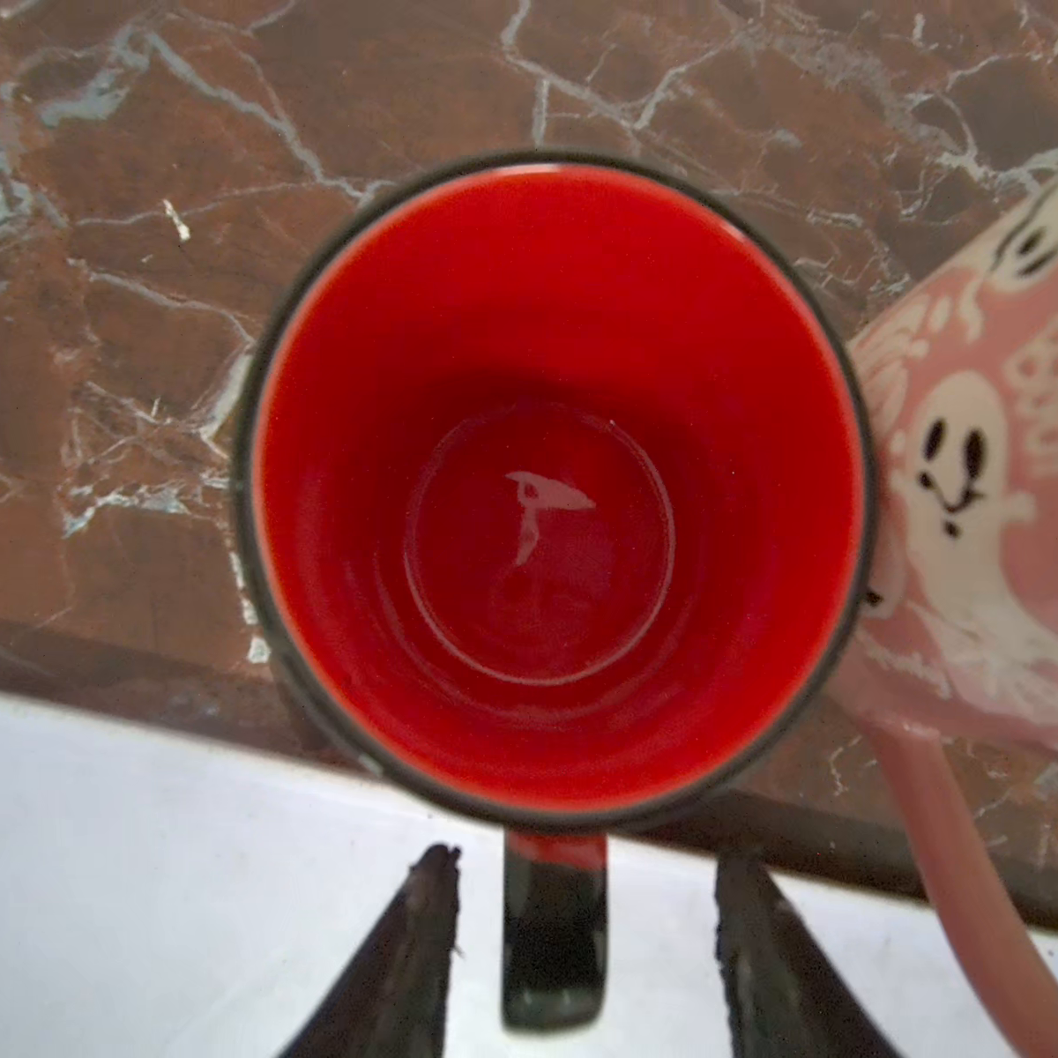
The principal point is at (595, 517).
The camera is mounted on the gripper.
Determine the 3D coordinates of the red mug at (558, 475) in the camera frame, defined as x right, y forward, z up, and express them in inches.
(-0.2, 6.1, 0.5)
